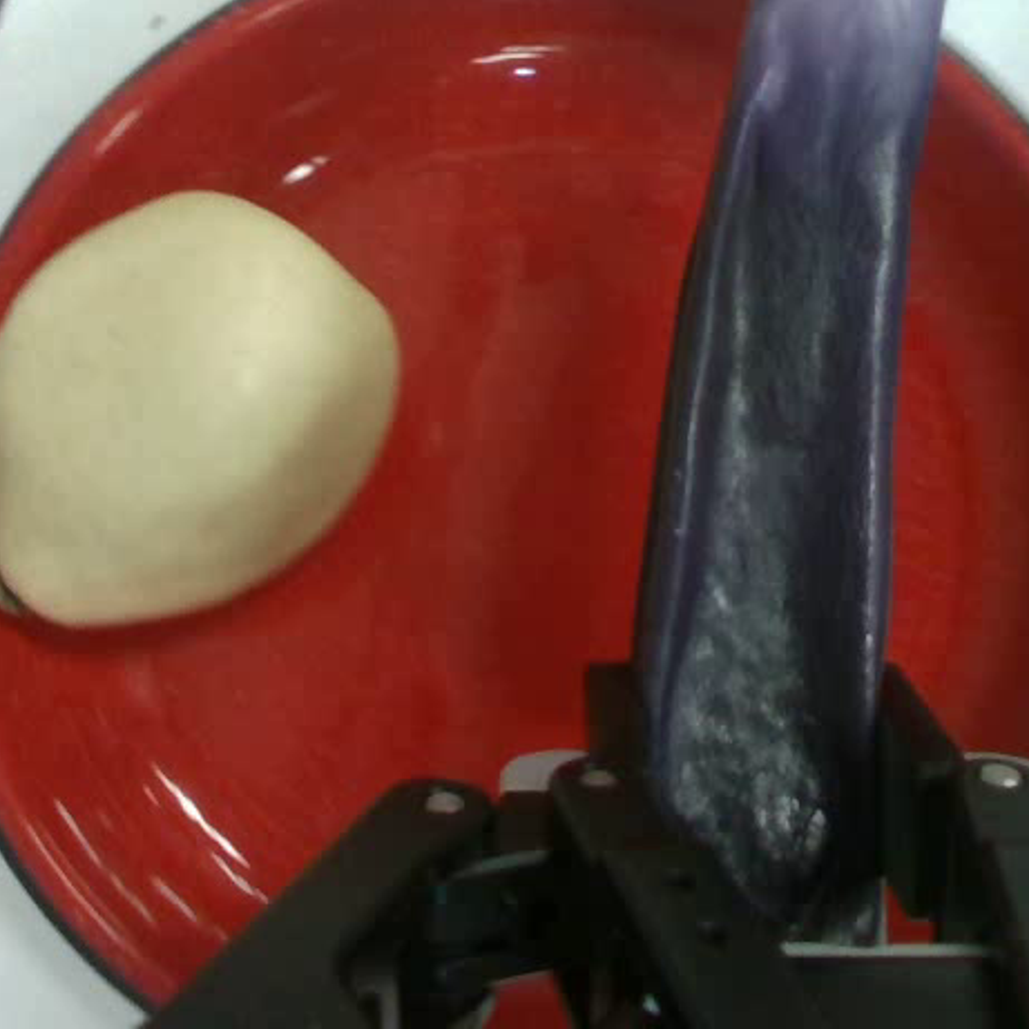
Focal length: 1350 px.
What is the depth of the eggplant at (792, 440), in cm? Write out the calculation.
True size ≈ 3.0 cm
Opposite edges: (662, 430), (891, 448)
Size in the image = √((891 − 662)² + (448 − 430)²) = 230 px
Depth = focal length × true size / size in the image = 1350 × 3.0 / 230 = 17.6 cm
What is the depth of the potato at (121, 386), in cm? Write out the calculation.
True size ≈ 7.3 cm
Opposite edges: (20, 291), (299, 555)
Size in the image = √((299 − 20)² + (555 − 291)²) = 384 px
Depth = focal length × true size / size in the image = 1350 × 7.3 / 384 = 25.7 cm
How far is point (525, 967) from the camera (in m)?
0.135
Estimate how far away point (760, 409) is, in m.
0.175
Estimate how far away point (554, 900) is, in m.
0.135
